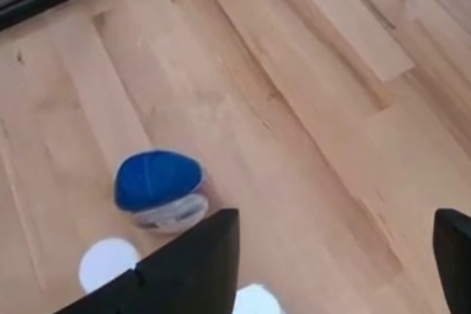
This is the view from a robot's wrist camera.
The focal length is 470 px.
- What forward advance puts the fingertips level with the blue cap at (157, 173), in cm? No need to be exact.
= 23
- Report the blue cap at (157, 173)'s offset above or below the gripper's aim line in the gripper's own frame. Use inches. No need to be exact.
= down by 3
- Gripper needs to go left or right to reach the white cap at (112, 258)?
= left
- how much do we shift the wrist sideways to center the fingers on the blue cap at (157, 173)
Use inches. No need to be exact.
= left by 5
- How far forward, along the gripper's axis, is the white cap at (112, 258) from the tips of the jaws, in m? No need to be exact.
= 0.20
